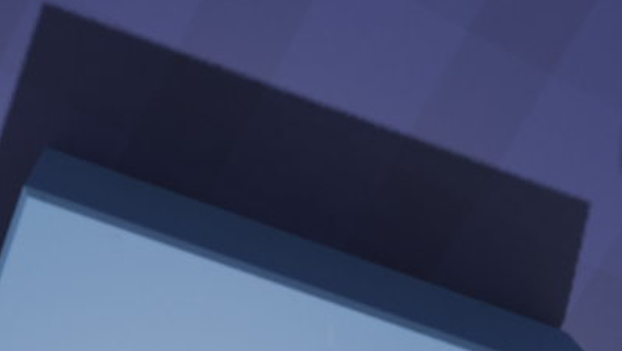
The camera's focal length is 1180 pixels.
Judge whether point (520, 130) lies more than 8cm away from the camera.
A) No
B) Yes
B
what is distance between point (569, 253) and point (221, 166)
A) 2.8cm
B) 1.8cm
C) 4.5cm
C
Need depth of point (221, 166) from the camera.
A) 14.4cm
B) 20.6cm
A
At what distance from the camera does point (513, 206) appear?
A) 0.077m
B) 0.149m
B
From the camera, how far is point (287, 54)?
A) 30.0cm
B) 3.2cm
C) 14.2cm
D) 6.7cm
C
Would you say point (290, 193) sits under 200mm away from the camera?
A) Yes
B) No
A
